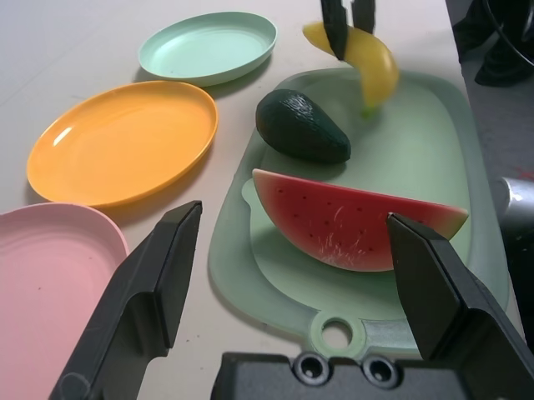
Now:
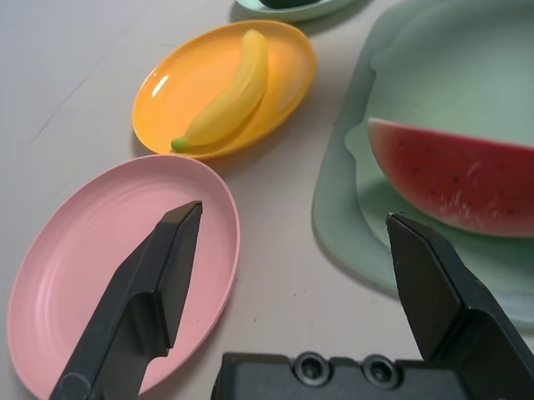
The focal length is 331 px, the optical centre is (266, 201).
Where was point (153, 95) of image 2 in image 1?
[54, 144]
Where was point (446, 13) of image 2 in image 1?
[328, 89]
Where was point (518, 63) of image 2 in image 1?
[380, 131]
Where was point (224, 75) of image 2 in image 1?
[131, 128]
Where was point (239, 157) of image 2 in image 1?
[141, 206]
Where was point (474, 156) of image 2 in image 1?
[337, 201]
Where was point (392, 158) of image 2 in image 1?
[275, 205]
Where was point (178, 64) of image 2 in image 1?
[86, 116]
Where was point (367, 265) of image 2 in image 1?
[258, 306]
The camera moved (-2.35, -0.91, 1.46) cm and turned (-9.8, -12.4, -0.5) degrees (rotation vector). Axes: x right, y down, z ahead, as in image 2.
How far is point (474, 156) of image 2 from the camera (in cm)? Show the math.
Match in image 1: (337, 201)
Lens distortion: small
With the camera's turn undone = (337, 201) rotated by (9.8, 12.4, 0.5) degrees = (419, 142)
Disparity in x = 419 - 474 = -55 px
Pixels from centre = 419 - 266 = 153 px
Depth = (focal length * move right - pixels from centre * move ahead) / disparity = (331 * (-2.35) - 153 * 1.46) / (-55) = (-777.85 - 223.38) / (-55) = -1001.23 / (-55) = 18.2 cm
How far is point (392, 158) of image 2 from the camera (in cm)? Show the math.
Match in image 1: (275, 205)
Lens distortion: small
With the camera's turn undone = (275, 205) rotated by (9.8, 12.4, 0.5) degrees = (349, 147)
Disparity in x = 349 - 392 = -43 px
Pixels from centre = 349 - 266 = 83 px
Depth = (focal length * move right - pixels from centre * move ahead) / disparity = (331 * (-2.35) - 83 * 1.46) / (-43) = (-777.85 - 121.18) / (-43) = -899.03 / (-43) = 20.9 cm
